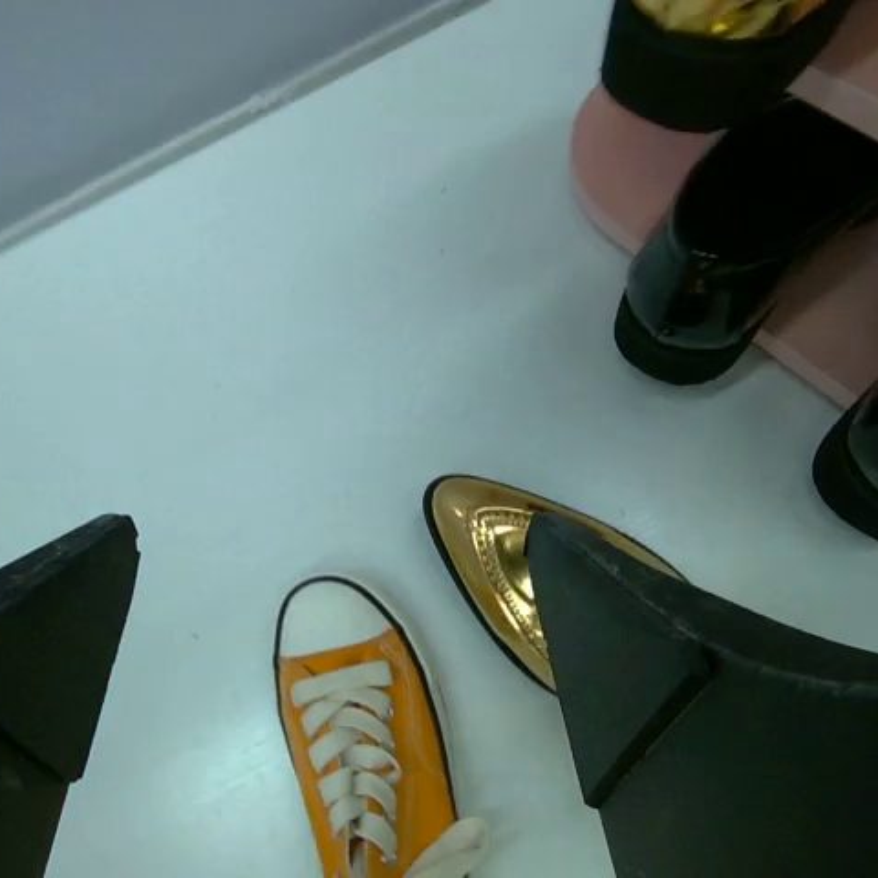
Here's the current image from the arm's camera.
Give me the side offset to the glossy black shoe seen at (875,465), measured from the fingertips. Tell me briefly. I'd say 9.9 in to the right.
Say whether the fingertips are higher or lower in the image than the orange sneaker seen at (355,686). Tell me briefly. In the image, the fingertips appear higher than the orange sneaker seen at (355,686).
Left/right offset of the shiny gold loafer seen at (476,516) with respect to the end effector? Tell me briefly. That's 2.8 in to the right.
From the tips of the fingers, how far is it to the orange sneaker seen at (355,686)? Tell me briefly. 9.4 in away.
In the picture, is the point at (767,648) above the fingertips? No.
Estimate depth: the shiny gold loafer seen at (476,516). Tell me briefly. Estimated at 15.2 in.
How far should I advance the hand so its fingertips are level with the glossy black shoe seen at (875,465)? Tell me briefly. Around 4.8 in to go.
